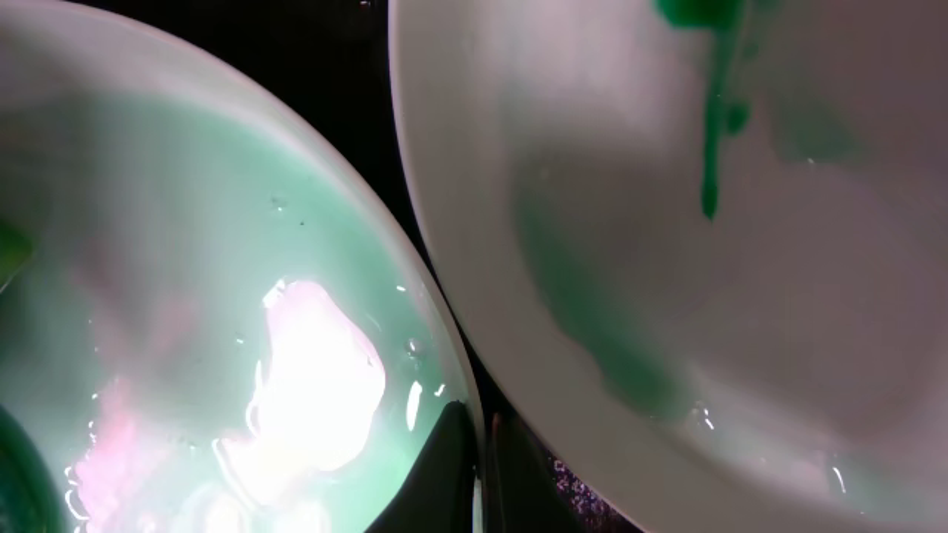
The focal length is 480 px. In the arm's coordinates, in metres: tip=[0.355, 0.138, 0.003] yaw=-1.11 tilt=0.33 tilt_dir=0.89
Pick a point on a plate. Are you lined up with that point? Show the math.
Plate: at (222, 296)
Going straight down, the gripper lands at: (468, 440)
Offset right in the image ~ -0.056 m
Offset up in the image ~ 0.026 m
Image right, in the arm's axes = (cos(yaw), sin(yaw)) = (cos(-1.11), sin(-1.11)) = (0.445, -0.896)
Image up, in the arm's axes = (-sin(yaw), cos(yaw)) = (0.896, 0.445)
Move = offset right * image right + offset up * image up = -0.056 * (0.445, -0.896) + 0.026 * (0.896, 0.445) = (-0.002, 0.062) m
New position = tip + move = (0.355, 0.138) + (-0.002, 0.062) = (0.353, 0.200) m
Distance to move = sqrt((-0.002)**2 + 0.062**2) = 0.062 m
Lined up (within 0.02 m)? 0.062 >= 0.02, so no
